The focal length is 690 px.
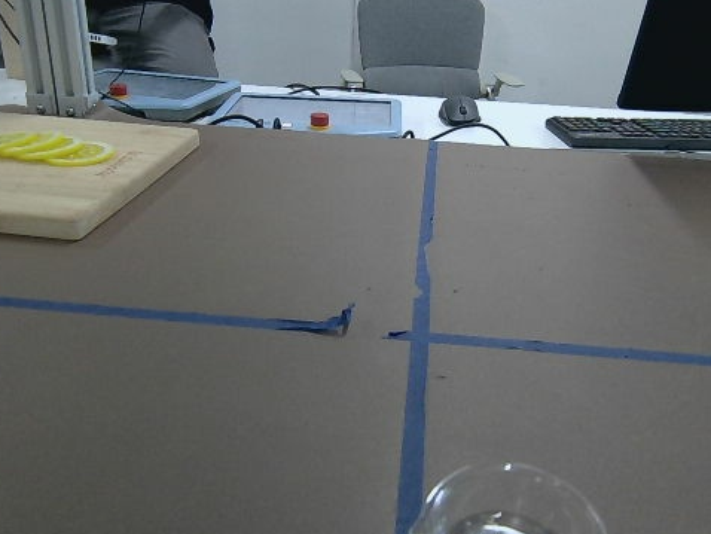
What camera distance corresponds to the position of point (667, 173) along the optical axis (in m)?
0.675

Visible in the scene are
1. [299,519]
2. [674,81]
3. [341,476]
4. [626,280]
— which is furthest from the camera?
[674,81]

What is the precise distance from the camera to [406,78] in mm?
2329

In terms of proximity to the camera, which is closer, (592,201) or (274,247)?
(274,247)

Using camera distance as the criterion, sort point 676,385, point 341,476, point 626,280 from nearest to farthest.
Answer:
point 341,476 → point 676,385 → point 626,280

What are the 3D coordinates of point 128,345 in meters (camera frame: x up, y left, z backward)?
(-0.042, 0.120, -0.370)

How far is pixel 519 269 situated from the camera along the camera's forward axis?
0.469 m

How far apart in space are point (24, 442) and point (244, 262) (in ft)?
0.632

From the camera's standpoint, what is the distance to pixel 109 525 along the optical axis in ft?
0.860

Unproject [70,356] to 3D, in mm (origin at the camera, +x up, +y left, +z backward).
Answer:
(-46, 146, -360)

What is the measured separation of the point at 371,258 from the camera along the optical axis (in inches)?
18.80

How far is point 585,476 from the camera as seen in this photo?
29.2cm

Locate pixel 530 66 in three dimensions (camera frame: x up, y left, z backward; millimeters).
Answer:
(751, -653, -2537)

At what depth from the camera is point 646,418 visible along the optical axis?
1.076 feet

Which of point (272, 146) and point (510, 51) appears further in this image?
point (510, 51)

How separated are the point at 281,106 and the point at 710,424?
942 millimetres

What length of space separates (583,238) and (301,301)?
23.5 centimetres

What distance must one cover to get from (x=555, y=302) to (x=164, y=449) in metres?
0.250

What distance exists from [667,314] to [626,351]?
0.060 meters

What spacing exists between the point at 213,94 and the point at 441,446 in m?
1.012

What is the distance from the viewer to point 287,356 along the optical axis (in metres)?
0.366

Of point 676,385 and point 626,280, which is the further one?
point 626,280

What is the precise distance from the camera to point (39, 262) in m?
0.453
